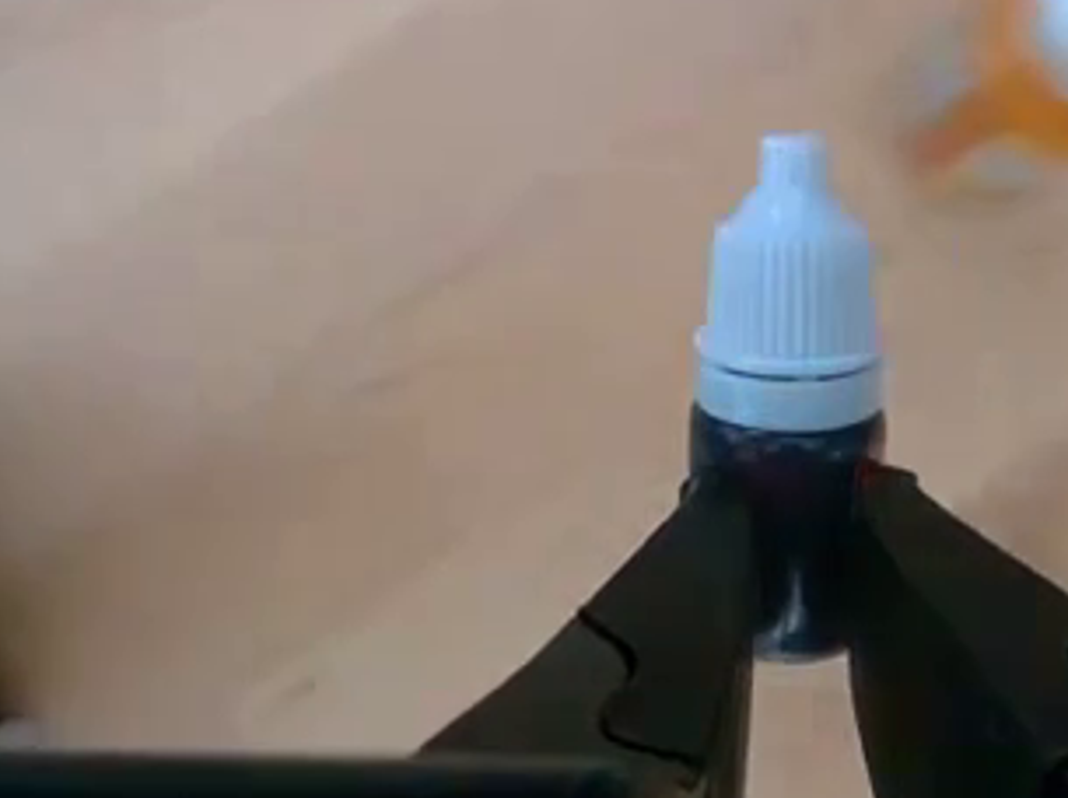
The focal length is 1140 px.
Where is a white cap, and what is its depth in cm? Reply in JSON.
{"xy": [789, 334], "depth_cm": 10.1}
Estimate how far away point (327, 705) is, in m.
0.233
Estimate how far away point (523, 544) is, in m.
0.228
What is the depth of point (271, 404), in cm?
23.0
